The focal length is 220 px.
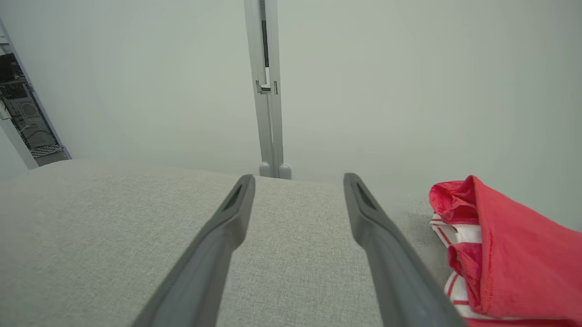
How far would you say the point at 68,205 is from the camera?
36.4cm

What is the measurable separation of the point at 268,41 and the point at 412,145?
0.47 metres

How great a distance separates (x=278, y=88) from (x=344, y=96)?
182 millimetres

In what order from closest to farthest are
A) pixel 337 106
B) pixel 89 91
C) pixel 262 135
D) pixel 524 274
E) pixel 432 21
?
pixel 524 274 < pixel 432 21 < pixel 337 106 < pixel 262 135 < pixel 89 91

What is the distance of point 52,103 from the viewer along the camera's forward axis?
880 millimetres

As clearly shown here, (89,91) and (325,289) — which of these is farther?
(89,91)

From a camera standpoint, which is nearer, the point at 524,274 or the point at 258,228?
the point at 524,274

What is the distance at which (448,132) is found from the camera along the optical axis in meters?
0.57

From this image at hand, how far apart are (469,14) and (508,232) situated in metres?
0.48

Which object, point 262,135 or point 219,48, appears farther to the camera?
point 262,135

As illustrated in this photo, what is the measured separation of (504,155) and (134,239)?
32.09 inches

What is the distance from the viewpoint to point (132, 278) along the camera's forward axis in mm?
246

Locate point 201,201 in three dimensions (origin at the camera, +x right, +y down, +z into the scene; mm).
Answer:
(-145, 64, 367)

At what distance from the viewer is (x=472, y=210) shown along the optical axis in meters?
0.24

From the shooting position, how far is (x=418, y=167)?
63.5 centimetres

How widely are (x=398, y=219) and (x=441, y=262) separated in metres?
0.08

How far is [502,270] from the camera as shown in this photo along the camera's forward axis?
0.18 m

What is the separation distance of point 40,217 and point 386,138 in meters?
0.74

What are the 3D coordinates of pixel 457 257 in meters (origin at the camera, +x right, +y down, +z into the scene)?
(0.169, 0.096, 0.223)

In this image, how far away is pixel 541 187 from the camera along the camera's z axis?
574mm

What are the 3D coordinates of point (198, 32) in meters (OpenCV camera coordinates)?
(-0.251, -0.357, 0.606)

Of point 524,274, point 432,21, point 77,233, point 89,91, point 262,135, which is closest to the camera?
point 524,274

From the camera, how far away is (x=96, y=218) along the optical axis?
1.090 feet
